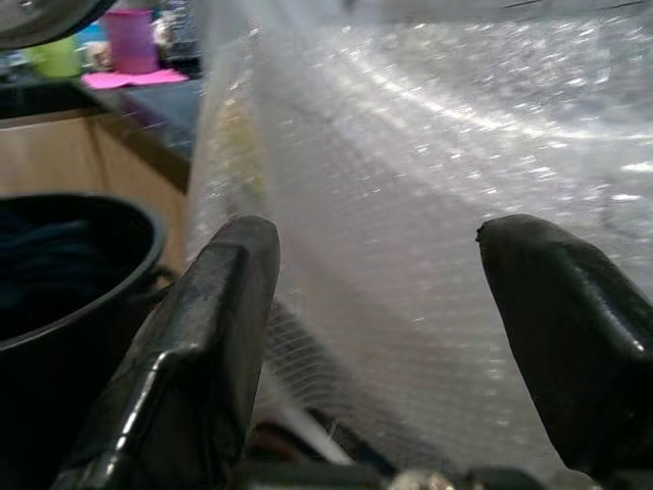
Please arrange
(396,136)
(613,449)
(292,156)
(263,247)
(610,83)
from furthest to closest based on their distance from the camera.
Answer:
(292,156) → (396,136) → (610,83) → (263,247) → (613,449)

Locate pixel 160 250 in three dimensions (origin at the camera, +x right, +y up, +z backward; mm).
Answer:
(-153, -10, -376)

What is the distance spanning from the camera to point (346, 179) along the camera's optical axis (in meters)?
0.221

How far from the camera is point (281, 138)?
0.256 meters

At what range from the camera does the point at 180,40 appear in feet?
3.381

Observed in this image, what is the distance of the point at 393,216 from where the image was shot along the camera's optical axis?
20.2 centimetres

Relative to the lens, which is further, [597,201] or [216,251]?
[597,201]

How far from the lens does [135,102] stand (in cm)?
86.8

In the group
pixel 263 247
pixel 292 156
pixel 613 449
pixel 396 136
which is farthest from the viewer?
pixel 292 156

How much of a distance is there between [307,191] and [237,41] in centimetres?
10.6

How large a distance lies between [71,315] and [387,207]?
246 millimetres

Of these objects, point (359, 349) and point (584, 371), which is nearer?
point (584, 371)

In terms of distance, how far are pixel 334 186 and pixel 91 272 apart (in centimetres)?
32.9

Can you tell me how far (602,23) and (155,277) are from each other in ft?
1.158

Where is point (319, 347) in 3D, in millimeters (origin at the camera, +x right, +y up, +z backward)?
(-6, -82, -315)

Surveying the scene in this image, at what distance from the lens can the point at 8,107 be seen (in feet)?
2.889

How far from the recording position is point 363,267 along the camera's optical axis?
234 mm

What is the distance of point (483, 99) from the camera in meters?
0.159

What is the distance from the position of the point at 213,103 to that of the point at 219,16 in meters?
0.059

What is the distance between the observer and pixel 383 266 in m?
0.220

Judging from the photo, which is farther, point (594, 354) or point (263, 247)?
point (263, 247)

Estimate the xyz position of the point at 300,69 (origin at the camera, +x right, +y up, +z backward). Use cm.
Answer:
(-1.5, 9.2, -22.3)

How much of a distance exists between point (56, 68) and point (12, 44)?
0.697 m
